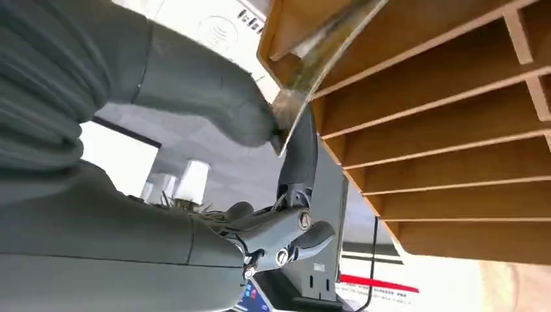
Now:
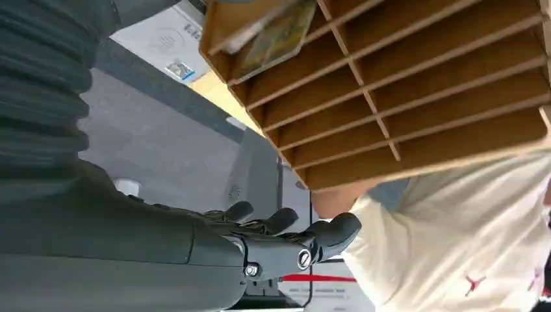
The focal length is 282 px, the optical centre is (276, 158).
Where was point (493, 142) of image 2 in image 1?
out of view
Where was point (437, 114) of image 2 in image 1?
out of view
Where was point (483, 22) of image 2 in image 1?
out of view
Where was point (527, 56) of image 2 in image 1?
out of view
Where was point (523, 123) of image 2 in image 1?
out of view
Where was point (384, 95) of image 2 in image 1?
out of view
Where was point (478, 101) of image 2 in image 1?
out of view
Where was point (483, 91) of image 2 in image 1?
out of view
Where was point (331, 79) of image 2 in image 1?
[470, 101]
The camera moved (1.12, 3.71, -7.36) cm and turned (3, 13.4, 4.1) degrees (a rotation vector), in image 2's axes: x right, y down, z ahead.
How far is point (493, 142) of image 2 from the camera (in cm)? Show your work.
In image 1: out of view, so can't triangulate
Depth ≈ 19.5 cm
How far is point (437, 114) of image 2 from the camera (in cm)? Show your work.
In image 1: out of view, so can't triangulate
Depth ≈ 19.9 cm
